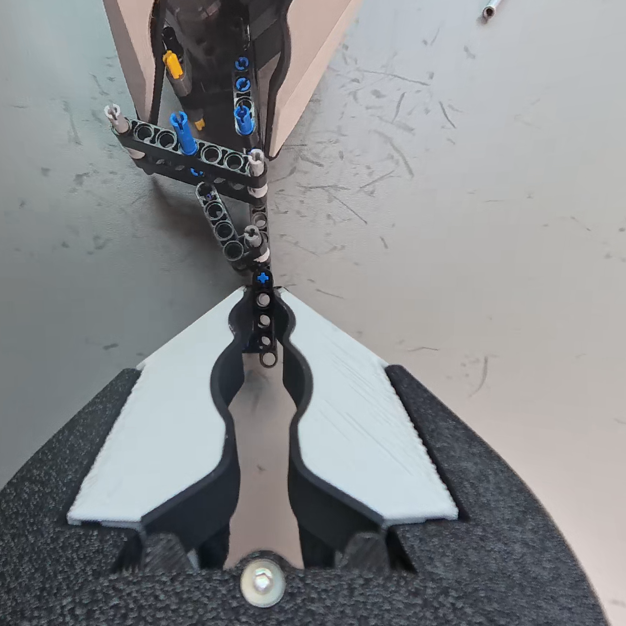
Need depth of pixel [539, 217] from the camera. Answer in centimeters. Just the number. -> 21.0
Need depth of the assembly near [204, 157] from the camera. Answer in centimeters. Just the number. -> 13.3
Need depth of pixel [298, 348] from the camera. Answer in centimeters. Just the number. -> 10.3
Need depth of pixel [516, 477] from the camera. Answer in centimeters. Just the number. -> 7.4
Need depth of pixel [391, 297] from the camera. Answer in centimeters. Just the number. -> 18.6
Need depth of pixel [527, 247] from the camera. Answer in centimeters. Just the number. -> 20.6
